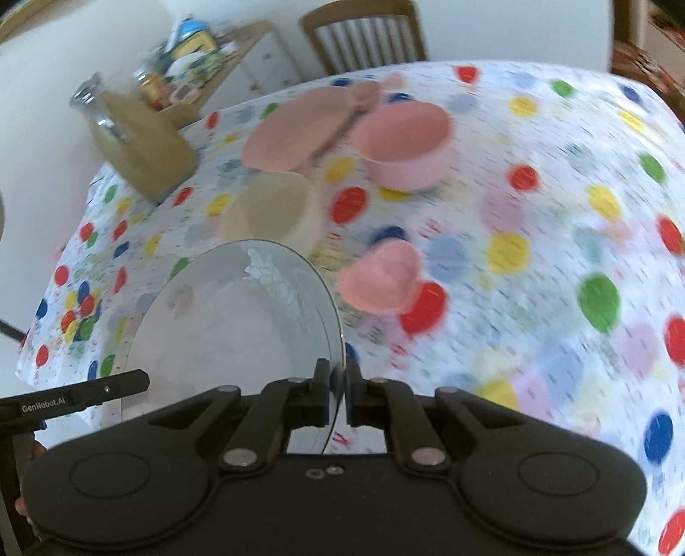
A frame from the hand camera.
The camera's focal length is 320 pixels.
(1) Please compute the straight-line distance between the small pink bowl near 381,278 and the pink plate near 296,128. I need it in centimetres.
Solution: 31.8 centimetres
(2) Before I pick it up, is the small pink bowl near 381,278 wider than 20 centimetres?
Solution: no
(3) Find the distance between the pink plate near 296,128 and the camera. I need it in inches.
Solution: 18.3 inches
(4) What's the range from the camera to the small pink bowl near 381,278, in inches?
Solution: 11.7 inches
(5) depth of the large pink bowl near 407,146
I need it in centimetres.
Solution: 34.1 centimetres
